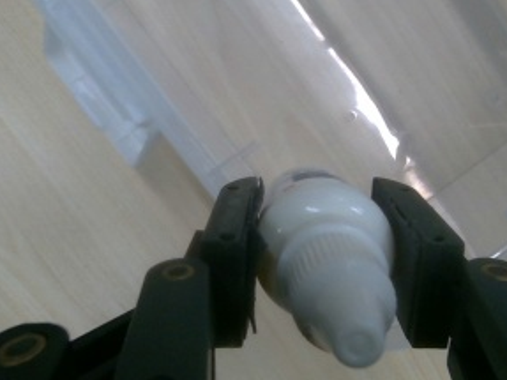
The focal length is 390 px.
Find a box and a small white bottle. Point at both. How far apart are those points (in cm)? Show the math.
Box: pixel (456, 82), depth ~ 23.9 cm
Small white bottle: pixel (324, 228), depth ~ 7.7 cm
Gap in the image plane ~ 12.5 cm
Depth gap = 23.9 - 7.7 = 16.2 cm
Straight-line distance = sqrt(gap in the image plane**2 + depth gap**2) = sqrt(12.5**2 + 16.2**2) = 20.5 cm
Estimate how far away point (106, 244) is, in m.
0.247
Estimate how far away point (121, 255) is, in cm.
24.8
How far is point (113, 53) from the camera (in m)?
0.137
